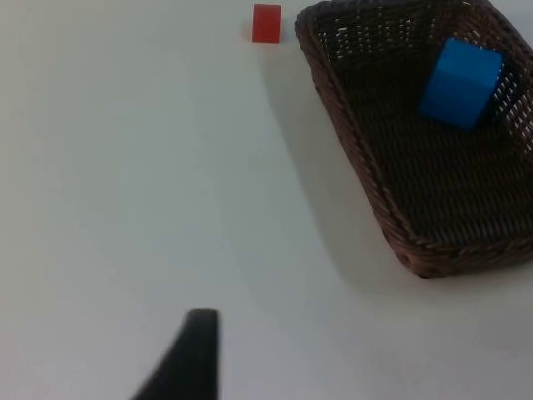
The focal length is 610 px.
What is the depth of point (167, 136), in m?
0.552
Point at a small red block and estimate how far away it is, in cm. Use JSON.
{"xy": [267, 16], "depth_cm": 62.7}
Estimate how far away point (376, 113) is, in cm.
55.6
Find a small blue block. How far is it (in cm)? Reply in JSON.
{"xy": [466, 77], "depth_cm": 50.3}
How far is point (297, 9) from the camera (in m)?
0.683
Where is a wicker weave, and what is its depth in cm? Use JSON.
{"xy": [448, 189], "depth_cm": 49.7}
